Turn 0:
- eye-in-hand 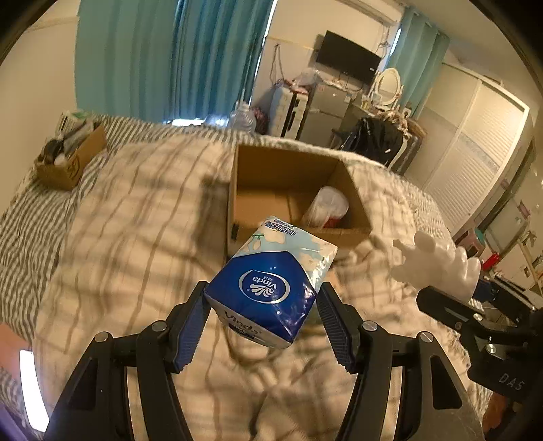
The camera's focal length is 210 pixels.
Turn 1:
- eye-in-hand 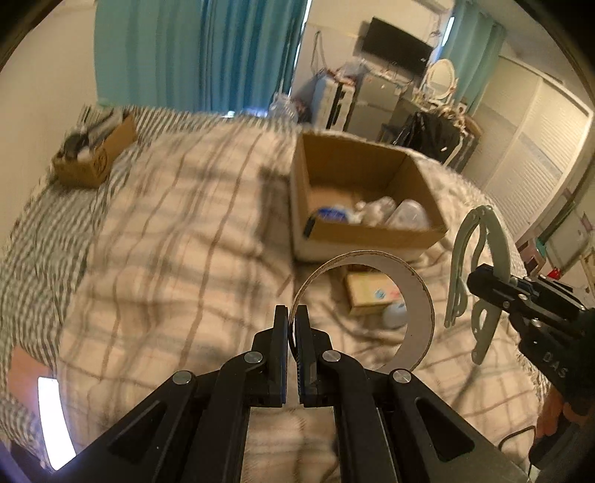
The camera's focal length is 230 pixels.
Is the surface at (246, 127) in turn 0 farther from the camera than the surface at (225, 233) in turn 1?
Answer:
yep
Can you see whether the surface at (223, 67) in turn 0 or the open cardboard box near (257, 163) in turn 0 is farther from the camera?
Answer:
the surface at (223, 67) in turn 0
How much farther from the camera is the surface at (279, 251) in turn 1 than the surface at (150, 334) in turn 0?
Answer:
0.237m
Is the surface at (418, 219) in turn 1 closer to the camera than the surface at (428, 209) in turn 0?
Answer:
yep
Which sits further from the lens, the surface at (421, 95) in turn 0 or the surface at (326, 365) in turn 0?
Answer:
the surface at (421, 95) in turn 0
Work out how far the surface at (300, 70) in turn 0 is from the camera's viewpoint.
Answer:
~1.837m
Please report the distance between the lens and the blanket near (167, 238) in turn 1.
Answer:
~0.226m
